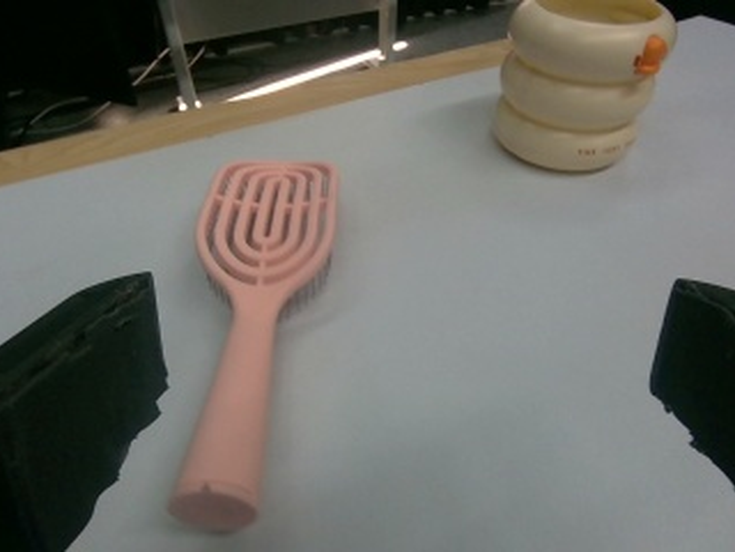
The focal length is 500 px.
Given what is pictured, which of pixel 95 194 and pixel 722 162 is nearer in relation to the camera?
pixel 95 194

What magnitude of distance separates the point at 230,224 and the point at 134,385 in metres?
0.195

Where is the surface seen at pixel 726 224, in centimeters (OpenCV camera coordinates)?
(22.8, -3.3, 31.7)

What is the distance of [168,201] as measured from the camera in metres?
0.331

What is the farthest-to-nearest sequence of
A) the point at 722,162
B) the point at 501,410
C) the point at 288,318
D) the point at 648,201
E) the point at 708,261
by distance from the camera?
1. the point at 722,162
2. the point at 648,201
3. the point at 708,261
4. the point at 288,318
5. the point at 501,410

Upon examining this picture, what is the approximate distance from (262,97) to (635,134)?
0.329 m

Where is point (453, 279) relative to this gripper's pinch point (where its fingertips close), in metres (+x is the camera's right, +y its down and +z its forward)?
(0.039, -0.005, 0.166)

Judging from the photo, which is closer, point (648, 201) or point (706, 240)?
point (706, 240)

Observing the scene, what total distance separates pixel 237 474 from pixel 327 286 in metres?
0.125

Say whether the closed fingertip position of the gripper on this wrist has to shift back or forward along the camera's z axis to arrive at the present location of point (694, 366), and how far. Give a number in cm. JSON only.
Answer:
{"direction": "back", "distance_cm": 3.3}

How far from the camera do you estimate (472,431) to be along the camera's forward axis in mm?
215

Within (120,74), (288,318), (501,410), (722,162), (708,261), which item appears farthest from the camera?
(120,74)

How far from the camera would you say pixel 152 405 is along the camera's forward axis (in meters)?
0.083

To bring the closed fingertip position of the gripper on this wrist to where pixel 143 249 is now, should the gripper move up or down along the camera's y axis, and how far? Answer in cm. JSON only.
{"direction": "up", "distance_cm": 2.2}

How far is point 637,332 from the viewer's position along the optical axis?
0.834ft

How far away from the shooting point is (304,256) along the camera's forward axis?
0.816 feet

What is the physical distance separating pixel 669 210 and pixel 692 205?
0.058 ft

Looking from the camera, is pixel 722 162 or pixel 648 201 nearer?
pixel 648 201

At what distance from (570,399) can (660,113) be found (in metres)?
0.314

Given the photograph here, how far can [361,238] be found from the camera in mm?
304

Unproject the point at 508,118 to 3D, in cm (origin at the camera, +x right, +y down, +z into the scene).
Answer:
(10.1, -11.3, 35.9)

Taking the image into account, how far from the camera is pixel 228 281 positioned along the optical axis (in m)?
0.241

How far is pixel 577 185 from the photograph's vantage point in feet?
1.134

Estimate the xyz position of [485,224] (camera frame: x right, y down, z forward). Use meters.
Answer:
(0.074, -0.033, 0.315)

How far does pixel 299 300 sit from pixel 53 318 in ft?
0.639

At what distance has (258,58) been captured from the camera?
1992 millimetres

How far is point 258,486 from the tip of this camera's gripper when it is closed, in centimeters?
10.0
